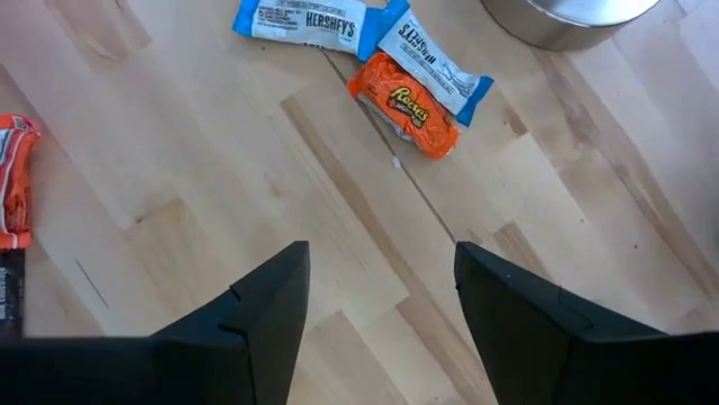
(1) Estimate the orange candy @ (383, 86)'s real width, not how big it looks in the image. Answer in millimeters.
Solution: about 30 mm
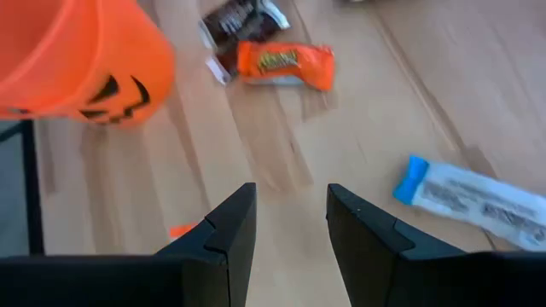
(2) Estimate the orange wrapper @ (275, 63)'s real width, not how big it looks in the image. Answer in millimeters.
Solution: about 31 mm
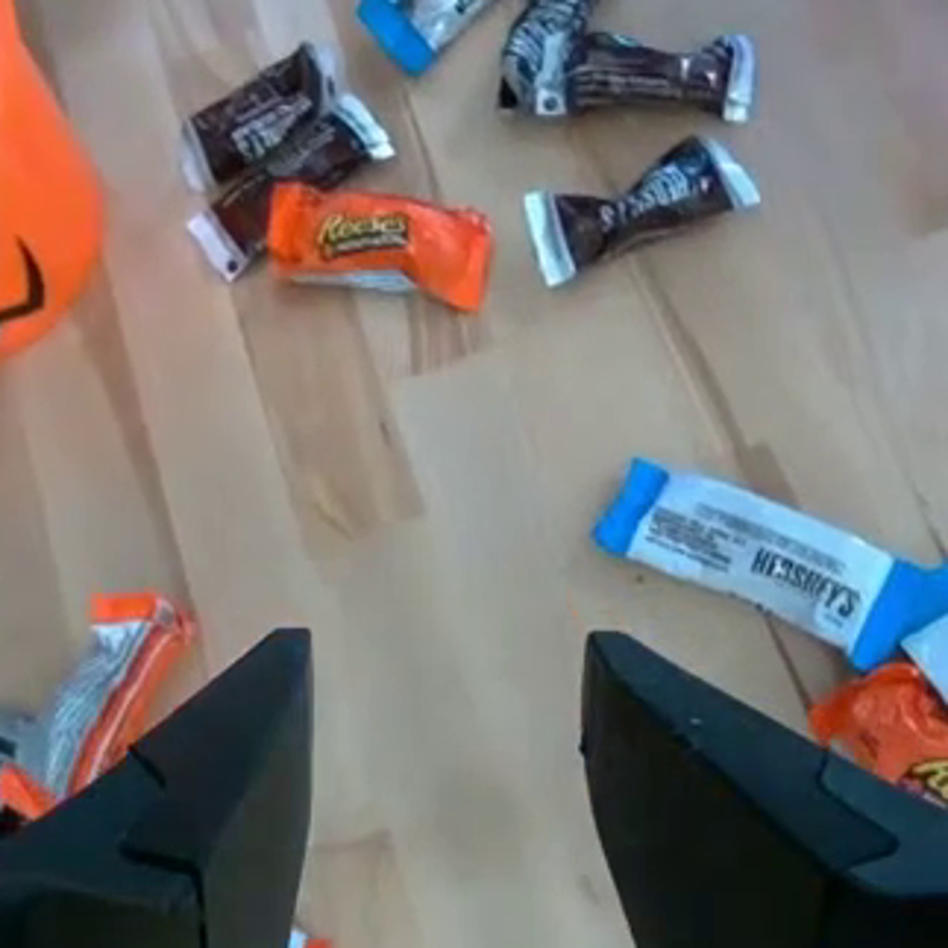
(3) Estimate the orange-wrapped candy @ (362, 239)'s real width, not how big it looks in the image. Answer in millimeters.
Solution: about 31 mm
